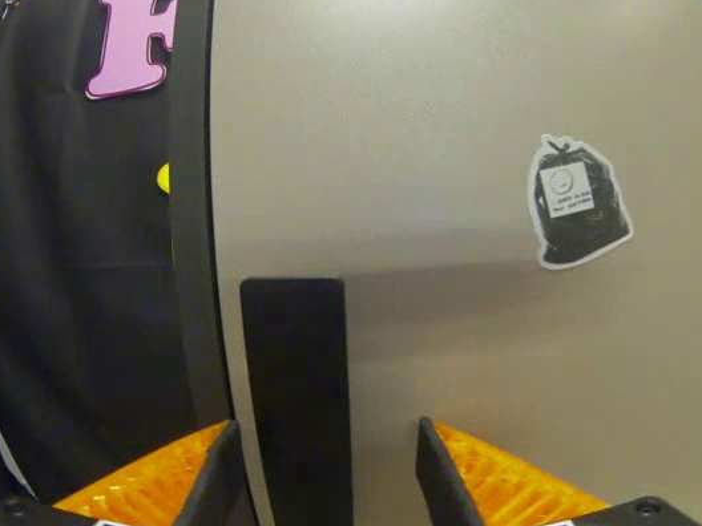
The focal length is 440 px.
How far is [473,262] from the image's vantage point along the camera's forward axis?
15.2 cm

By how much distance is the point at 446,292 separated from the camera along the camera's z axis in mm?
154

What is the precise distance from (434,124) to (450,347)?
0.297ft

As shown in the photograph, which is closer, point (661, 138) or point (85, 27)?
point (661, 138)

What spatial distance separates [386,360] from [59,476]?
108.7 cm

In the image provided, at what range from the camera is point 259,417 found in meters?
0.149

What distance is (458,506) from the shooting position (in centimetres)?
9.1

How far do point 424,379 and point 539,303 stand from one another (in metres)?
0.055

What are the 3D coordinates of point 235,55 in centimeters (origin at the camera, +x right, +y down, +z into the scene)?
(-4.1, -8.6, 13.4)

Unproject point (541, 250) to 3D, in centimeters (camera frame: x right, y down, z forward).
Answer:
(7.4, -0.5, 15.2)

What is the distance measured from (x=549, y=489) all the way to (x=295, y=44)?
0.180 m

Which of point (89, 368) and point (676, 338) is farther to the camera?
point (89, 368)

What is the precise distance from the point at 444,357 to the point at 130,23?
3.153 ft

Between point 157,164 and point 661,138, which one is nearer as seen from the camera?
point 661,138

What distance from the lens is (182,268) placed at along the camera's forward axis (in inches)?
5.76

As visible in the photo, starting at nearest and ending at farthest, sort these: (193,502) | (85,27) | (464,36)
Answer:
1. (193,502)
2. (464,36)
3. (85,27)

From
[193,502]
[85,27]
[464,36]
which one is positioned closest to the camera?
[193,502]

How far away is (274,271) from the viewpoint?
144 mm

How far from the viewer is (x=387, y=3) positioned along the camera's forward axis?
12.9cm

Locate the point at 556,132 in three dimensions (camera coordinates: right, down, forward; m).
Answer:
(0.073, -0.052, 0.132)

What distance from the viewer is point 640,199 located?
0.447 feet

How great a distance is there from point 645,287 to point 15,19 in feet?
4.203

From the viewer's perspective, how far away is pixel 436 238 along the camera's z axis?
147 mm
